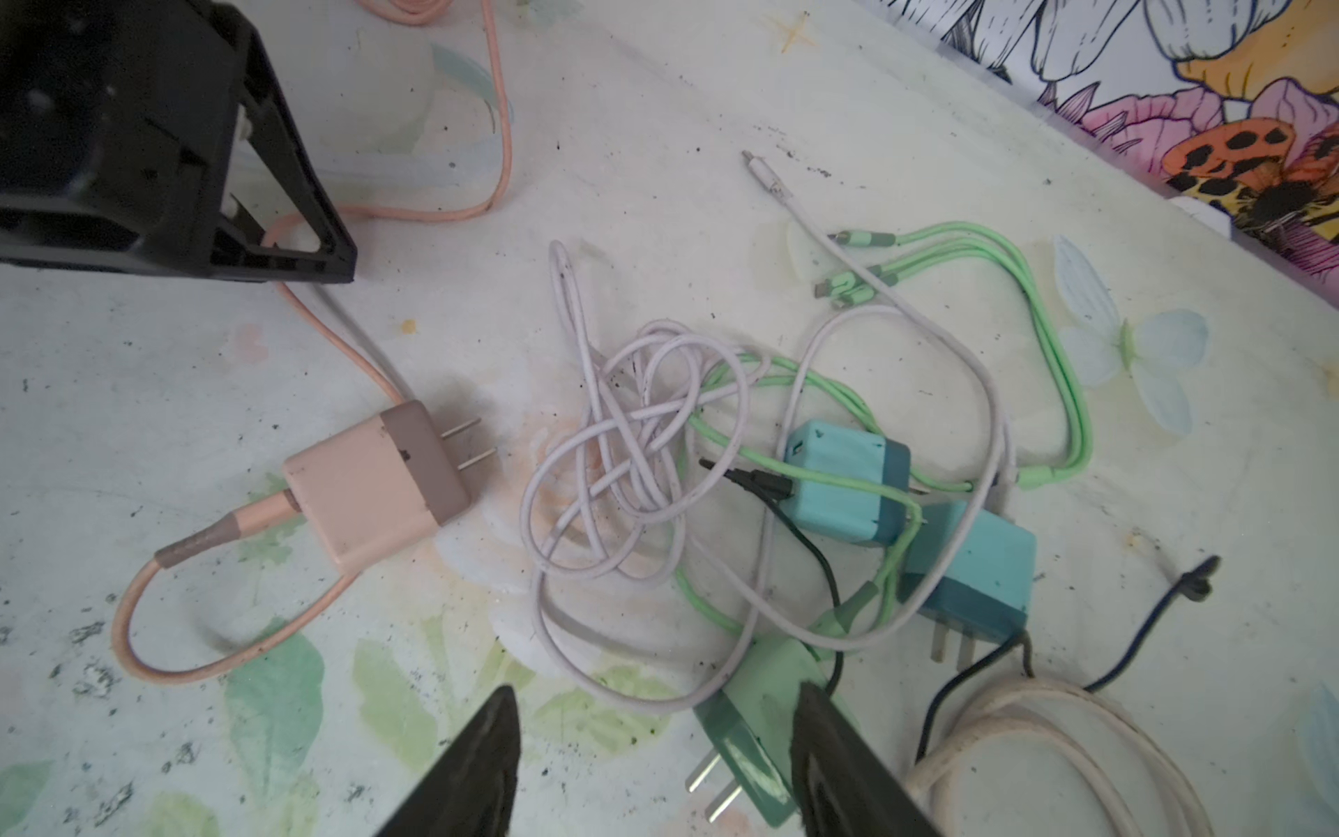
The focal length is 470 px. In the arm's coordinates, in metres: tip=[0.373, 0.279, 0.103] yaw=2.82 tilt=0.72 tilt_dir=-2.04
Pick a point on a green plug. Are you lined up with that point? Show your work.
Green plug: at (754, 713)
Spot straight below the gripper: (618, 641)
Gap right in the picture ≈ 0.044 m
Gap up in the picture ≈ -0.019 m
Picture right, in the arm's axes = (cos(yaw), sin(yaw)) = (cos(2.82), sin(2.82)) = (-0.949, 0.316)
Picture up, in the arm's axes = (-sin(yaw), cos(yaw)) = (-0.316, -0.949)
Move = gap right · picture right + gap up · picture up = 0.044 · (-0.949, 0.316) + (-0.019) · (-0.316, -0.949) = (-0.036, 0.032) m
New position = tip + move = (0.373, 0.279) + (-0.036, 0.032) = (0.337, 0.311) m
Distance to move = √((-0.036)² + 0.032²) = 0.048 m
Lined up (within 0.02 m)? 0.048 ≥ 0.02, so no
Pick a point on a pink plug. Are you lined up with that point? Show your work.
Pink plug: at (377, 482)
Spot straight below the gripper: (618, 641)
Gap right in the picture ≈ -0.083 m
Gap up in the picture ≈ 0.053 m
Picture right, in the arm's axes = (cos(yaw), sin(yaw)) = (cos(2.82), sin(2.82)) = (-0.949, 0.316)
Picture up, in the arm's axes = (-sin(yaw), cos(yaw)) = (-0.316, -0.949)
Move = gap right · picture right + gap up · picture up = -0.083 · (-0.949, 0.316) + 0.053 · (-0.316, -0.949) = (0.062, -0.077) m
New position = tip + move = (0.373, 0.279) + (0.062, -0.077) = (0.435, 0.202) m
Distance to move = √(0.062² + (-0.077)²) = 0.099 m
Lined up (within 0.02 m)? 0.099 ≥ 0.02, so no
